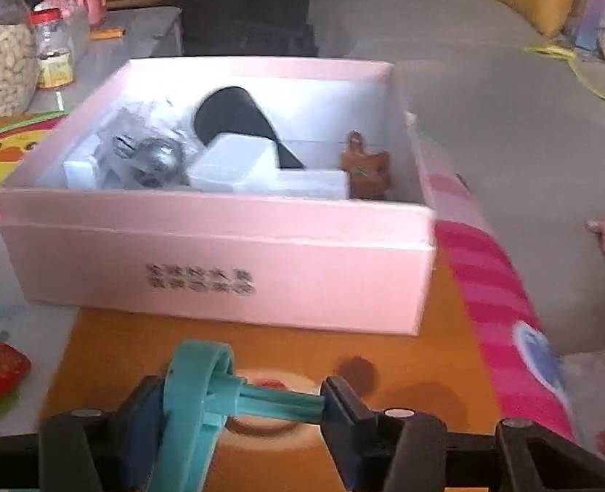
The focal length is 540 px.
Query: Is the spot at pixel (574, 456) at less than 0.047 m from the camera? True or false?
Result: False.
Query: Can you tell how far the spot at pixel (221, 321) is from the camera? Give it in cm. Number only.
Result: 24.7
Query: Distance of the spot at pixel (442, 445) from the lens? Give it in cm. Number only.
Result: 8.3
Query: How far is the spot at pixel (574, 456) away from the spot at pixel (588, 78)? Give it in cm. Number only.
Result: 90.9
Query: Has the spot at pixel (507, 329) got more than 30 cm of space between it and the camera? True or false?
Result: False.
